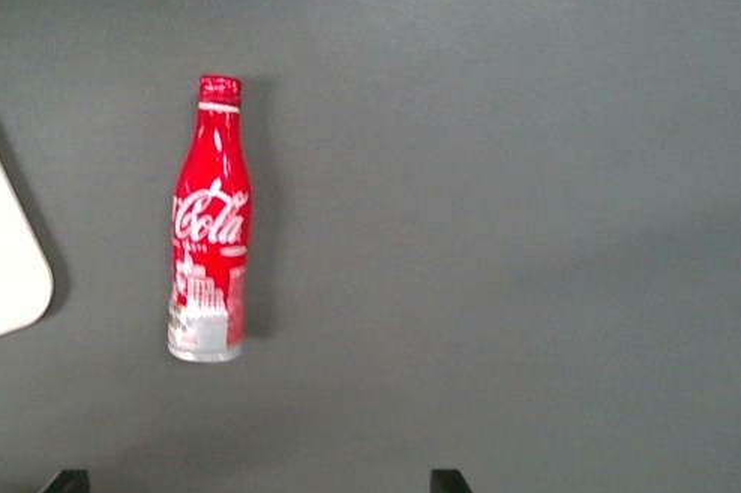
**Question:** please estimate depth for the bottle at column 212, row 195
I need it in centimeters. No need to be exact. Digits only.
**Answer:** 36

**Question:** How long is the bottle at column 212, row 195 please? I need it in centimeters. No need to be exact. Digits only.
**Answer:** 19

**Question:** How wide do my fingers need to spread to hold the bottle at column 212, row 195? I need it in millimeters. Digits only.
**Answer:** 50

